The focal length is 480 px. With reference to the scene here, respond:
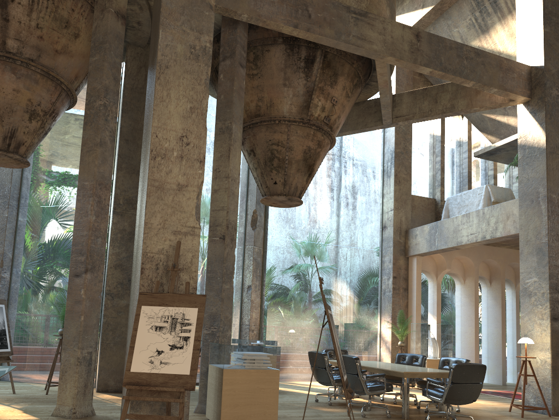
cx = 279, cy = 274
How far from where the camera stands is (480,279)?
166 feet

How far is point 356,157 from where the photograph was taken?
183ft

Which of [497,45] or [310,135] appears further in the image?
[497,45]

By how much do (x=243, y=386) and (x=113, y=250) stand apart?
4.10 m

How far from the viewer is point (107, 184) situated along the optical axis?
21.7 feet

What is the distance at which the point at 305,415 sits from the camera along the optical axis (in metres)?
7.00

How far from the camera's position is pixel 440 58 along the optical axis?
26.8ft

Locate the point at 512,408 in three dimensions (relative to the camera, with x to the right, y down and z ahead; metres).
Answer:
(4.22, 2.42, 8.69)

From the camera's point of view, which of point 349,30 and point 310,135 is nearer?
point 349,30

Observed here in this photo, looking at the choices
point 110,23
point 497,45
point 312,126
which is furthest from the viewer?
point 497,45

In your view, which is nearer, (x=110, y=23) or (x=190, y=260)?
(x=190, y=260)

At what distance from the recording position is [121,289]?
8716mm

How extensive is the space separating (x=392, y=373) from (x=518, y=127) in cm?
549

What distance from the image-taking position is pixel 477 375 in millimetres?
6577

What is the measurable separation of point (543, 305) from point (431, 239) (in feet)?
12.7

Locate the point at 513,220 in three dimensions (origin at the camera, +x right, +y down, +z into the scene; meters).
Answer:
(4.68, -1.09, 9.57)

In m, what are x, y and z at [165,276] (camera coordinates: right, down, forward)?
(-1.25, 0.02, 5.25)

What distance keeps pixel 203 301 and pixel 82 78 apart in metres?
5.22

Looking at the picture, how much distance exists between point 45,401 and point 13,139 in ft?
13.0

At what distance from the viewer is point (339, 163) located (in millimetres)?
56141

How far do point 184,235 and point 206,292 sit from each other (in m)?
1.81

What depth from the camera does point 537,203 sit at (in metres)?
8.63

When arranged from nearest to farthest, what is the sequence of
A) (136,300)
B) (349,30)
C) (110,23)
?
1. (136,300)
2. (110,23)
3. (349,30)
